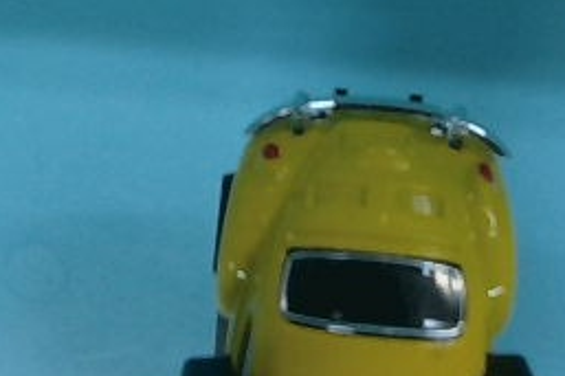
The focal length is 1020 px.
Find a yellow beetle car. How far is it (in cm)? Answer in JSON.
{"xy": [368, 249], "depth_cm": 14.3}
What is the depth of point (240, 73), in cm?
21.8
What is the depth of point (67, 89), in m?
0.222
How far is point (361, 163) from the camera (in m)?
0.151
